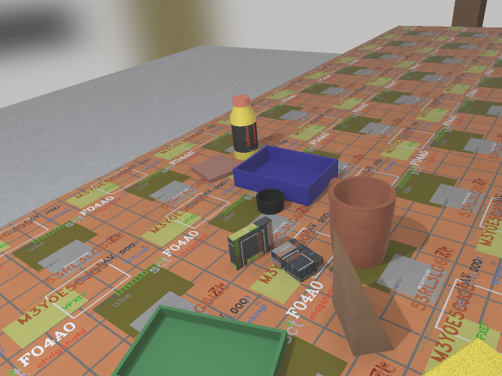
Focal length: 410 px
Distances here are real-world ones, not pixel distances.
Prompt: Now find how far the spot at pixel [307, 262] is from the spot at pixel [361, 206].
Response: roughly 10.0 centimeters

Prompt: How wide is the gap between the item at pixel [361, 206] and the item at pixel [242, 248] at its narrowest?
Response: roughly 6.8 centimeters

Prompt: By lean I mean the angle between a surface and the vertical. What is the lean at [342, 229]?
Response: roughly 2 degrees

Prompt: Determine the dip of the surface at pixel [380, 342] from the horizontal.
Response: roughly 90 degrees

